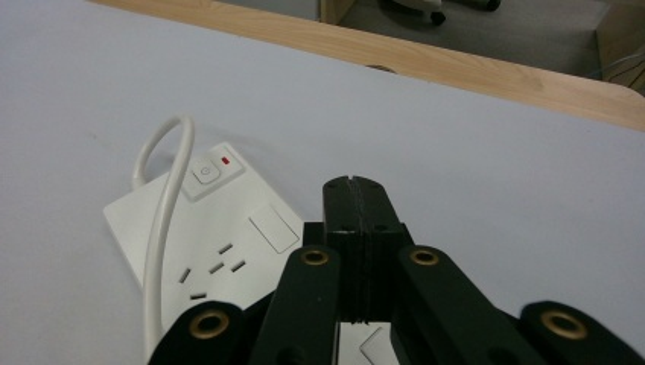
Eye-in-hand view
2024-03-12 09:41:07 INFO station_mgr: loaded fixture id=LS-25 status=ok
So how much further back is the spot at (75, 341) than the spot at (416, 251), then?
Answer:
9.6 cm
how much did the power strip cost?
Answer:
can't tell from the photo
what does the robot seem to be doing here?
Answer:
maybe reaching toward the power strip
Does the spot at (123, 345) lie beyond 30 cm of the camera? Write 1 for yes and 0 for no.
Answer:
0
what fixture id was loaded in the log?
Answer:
LS-25
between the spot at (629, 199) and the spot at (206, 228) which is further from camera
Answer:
The spot at (629, 199)
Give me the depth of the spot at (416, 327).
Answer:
6.5 cm
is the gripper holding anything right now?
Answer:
it doesn't look like it, the black jaws are closed with nothing visible between them.
